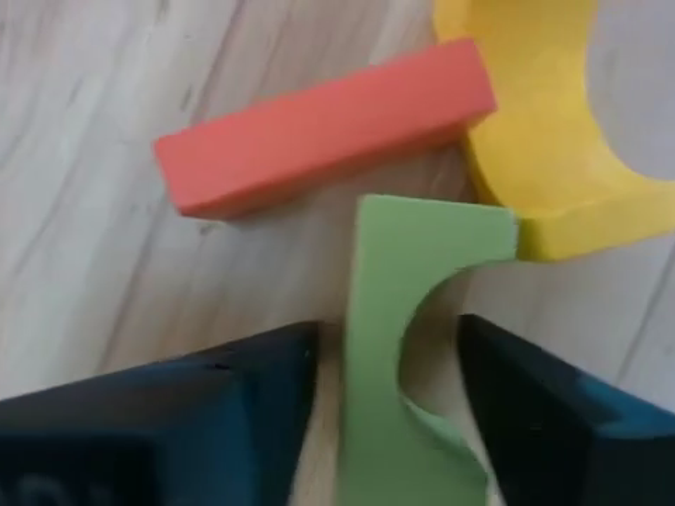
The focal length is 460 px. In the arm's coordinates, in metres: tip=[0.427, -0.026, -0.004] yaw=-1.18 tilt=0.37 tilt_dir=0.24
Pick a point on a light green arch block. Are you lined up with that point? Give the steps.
Light green arch block: pixel (373, 338)
Where the gripper would land: (385, 337)
Offset right in the picture ≈ -0.007 m
Offset up in the picture ≈ 0.005 m
Picture right, in the arm's axes = (cos(yaw), sin(yaw)) = (cos(-1.18), sin(-1.18)) = (0.381, -0.925)
Picture up, in the arm's axes = (-sin(yaw), cos(yaw)) = (0.925, 0.381)
Move = offset right × picture right + offset up × picture up = -0.007 × (0.381, -0.925) + 0.005 × (0.925, 0.381) = (0.002, 0.008) m
Target = tip + move = (0.427, -0.026) + (0.002, 0.008) = (0.429, -0.018) m
Distance to move = √(0.002² + 0.008²) = 0.008 m
Lined up (within 0.02 m)? 0.008 < 0.02, so yes
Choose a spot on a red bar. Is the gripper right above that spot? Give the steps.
Red bar: pixel (326, 127)
Where the gripper would land: (385, 337)
Offset right in the picture ≈ -0.014 m
Offset up in the picture ≈ 0.042 m
Picture right, in the arm's axes = (cos(yaw), sin(yaw)) = (cos(-1.18), sin(-1.18)) = (0.381, -0.925)
Picture up, in the arm's axes = (-sin(yaw), cos(yaw)) = (0.925, 0.381)
Move = offset right × picture right + offset up × picture up = -0.014 × (0.381, -0.925) + 0.042 × (0.925, 0.381) = (0.034, 0.029) m
Target = tip + move = (0.427, -0.026) + (0.034, 0.029) = (0.461, 0.003) m
Distance to move = √(0.034² + 0.029²) = 0.045 m
Lined up (within 0.02 m)? 0.045 ≥ 0.02, so no
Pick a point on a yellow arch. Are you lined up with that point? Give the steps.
Yellow arch: pixel (564, 155)
Where the gripper would land: (385, 337)
Offset right in the picture ≈ 0.041 m
Offset up in the picture ≈ 0.042 m
Picture right, in the arm's axes = (cos(yaw), sin(yaw)) = (cos(-1.18), sin(-1.18)) = (0.381, -0.925)
Picture up, in the arm's axes = (-sin(yaw), cos(yaw)) = (0.925, 0.381)
Move = offset right × picture right + offset up × picture up = 0.041 × (0.381, -0.925) + 0.042 × (0.925, 0.381) = (0.054, -0.022) m
Target = tip + move = (0.427, -0.026) + (0.054, -0.022) = (0.481, -0.048) m
Distance to move = √(0.054² + (-0.022)²) = 0.058 m
Lined up (within 0.02 m)? 0.058 ≥ 0.02, so no
